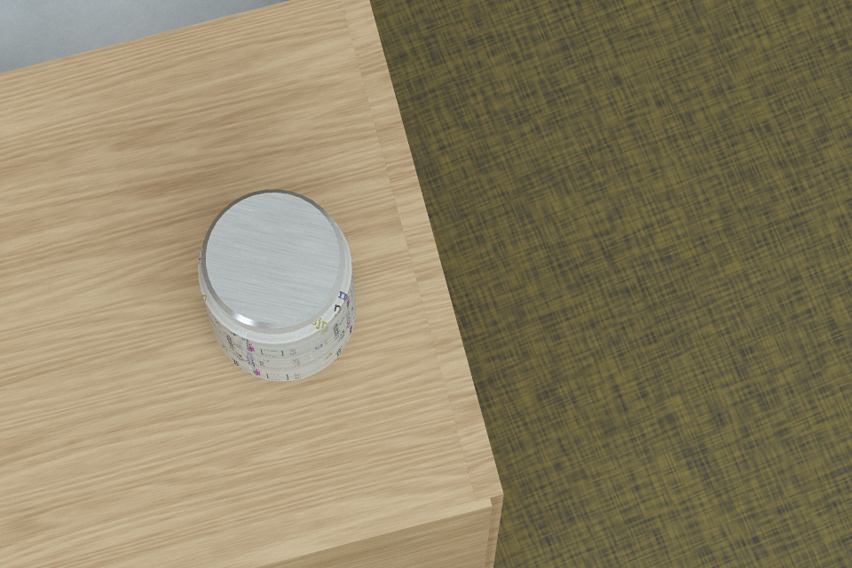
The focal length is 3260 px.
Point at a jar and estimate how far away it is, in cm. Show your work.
Pixel: (278, 285)
Opposite edges: (204, 299), (351, 270)
Size in the image = √((351 - 204)² + (299 - 270)²) = 150 px
Physical size ≈ 6.3 cm
Distance = focal length · physical size / size in the image = 3260 · 6.3 / 150 = 136.9 cm
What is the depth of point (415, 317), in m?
1.449
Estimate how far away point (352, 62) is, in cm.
147.5
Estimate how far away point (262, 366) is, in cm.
141.0
